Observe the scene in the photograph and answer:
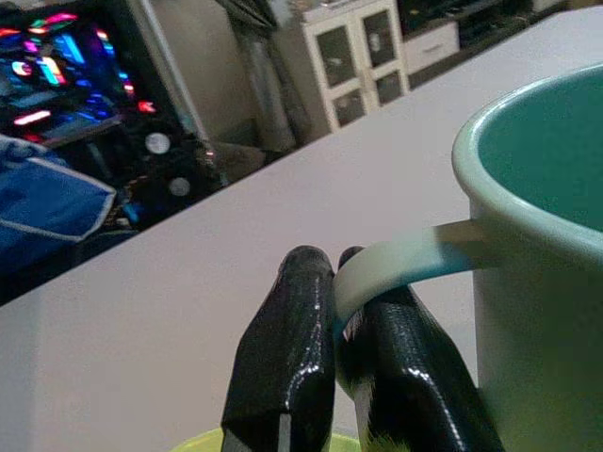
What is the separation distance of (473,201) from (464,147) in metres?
0.013

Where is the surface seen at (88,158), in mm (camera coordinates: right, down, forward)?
(-509, -158, 889)

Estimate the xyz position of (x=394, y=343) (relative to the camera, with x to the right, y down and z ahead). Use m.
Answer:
(0.014, 0.019, 0.062)

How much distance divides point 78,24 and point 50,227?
651 millimetres

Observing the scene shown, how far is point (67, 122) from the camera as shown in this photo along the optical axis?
0.949 meters

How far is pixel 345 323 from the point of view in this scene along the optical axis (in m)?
0.072

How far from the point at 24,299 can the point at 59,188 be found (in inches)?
8.97

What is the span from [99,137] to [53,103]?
220 millimetres

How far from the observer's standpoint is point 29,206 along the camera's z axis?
23.91 inches

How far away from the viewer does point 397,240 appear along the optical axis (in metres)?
0.076

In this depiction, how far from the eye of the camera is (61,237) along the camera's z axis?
632 millimetres

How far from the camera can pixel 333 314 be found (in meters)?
0.069

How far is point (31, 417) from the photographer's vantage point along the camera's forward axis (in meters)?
0.296

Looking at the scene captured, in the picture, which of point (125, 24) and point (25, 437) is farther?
point (125, 24)

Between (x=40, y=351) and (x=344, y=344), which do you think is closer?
(x=344, y=344)

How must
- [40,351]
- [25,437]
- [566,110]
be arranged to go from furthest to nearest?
[40,351] > [25,437] > [566,110]

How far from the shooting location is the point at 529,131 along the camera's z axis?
3.74 inches

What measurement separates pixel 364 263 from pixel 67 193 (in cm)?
70.8

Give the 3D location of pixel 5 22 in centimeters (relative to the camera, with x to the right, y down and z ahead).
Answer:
(-72.2, -49.1, 91.7)

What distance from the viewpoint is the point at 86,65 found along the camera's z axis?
1.018 meters

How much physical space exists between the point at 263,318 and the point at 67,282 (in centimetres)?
52.1

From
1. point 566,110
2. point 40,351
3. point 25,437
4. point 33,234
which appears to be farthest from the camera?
point 33,234

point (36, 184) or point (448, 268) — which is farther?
point (36, 184)
